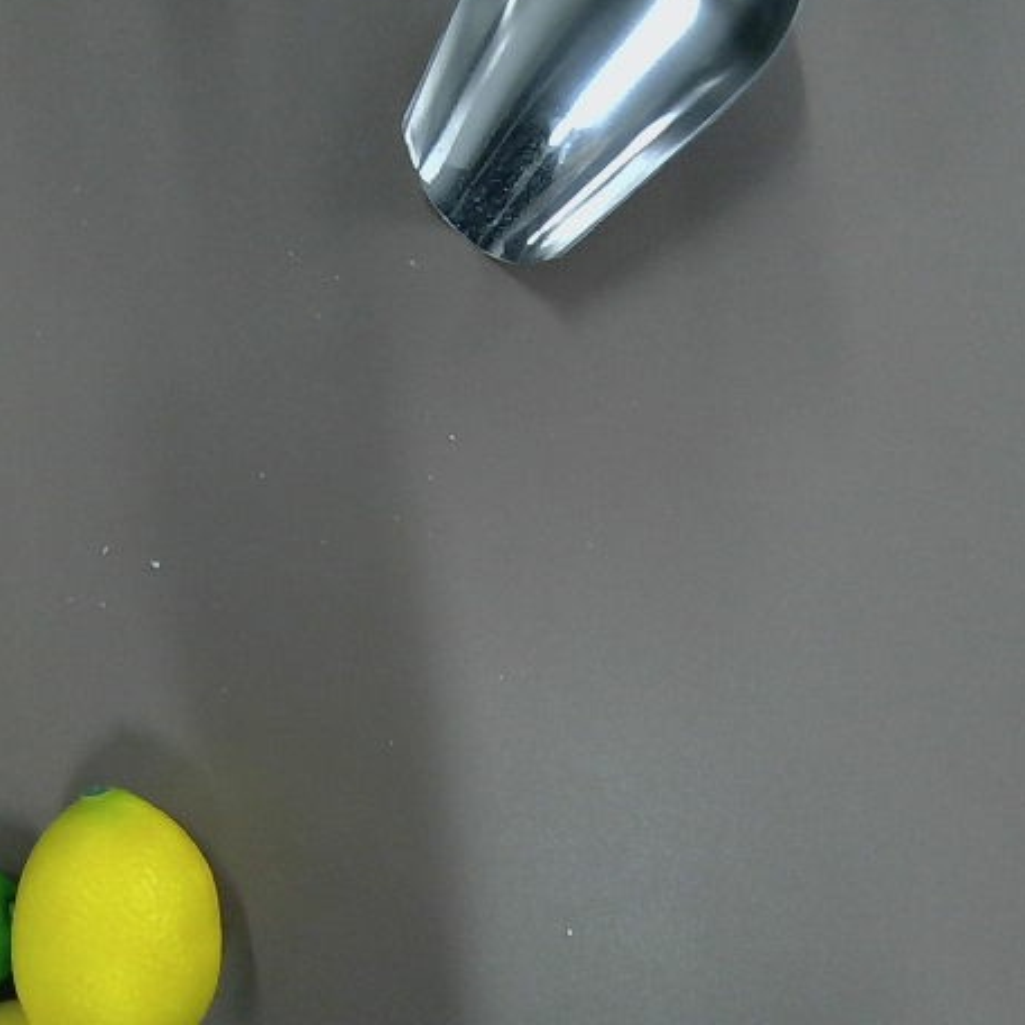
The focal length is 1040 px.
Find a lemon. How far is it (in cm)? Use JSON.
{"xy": [119, 911], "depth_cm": 33.0}
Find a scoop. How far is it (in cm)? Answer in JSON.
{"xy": [582, 61], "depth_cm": 34.0}
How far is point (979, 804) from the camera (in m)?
0.363
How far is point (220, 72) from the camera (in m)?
0.375
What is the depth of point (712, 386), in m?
0.365
